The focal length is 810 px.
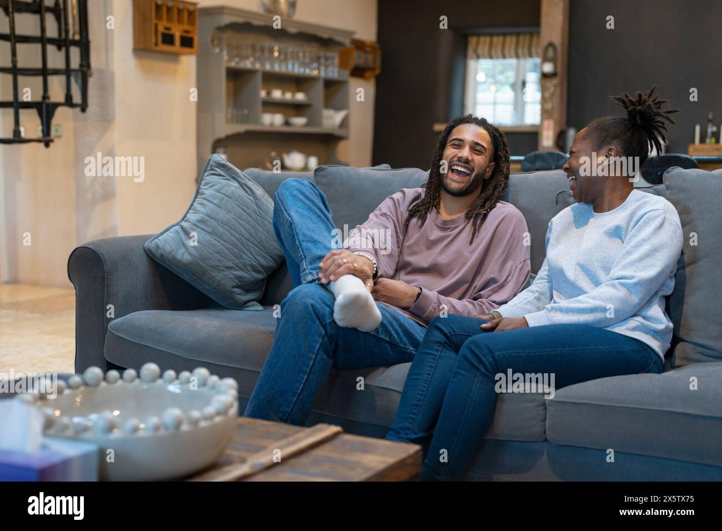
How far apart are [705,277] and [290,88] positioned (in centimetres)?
513

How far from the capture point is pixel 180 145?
5.65 meters

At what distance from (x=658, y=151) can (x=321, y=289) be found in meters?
1.06

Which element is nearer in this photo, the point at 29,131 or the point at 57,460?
the point at 57,460

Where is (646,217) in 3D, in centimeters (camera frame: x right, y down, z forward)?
(70, -12, 200)

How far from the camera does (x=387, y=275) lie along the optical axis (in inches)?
92.9

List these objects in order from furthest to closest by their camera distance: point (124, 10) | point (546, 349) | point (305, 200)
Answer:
1. point (124, 10)
2. point (305, 200)
3. point (546, 349)

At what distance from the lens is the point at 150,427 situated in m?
1.09

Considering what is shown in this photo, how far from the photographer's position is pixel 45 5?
5.11 meters

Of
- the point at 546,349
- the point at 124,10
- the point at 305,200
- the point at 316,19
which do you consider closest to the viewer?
the point at 546,349

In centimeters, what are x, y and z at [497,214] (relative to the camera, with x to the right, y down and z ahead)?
(40, -15, 237)

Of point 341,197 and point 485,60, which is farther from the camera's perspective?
point 485,60

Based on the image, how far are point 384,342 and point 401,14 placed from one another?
6152 millimetres

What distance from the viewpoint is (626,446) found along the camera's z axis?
1.78 m

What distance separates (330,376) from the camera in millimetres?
2096

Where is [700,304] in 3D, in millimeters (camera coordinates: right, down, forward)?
(877, 101, 2088)

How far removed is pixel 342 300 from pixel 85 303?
1106 millimetres

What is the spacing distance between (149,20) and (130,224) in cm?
131

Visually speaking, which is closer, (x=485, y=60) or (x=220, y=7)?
(x=220, y=7)

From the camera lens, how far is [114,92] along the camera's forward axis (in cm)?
516

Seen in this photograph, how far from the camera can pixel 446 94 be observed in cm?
754

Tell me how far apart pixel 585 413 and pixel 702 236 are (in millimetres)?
658

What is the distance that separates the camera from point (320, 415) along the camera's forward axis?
214cm
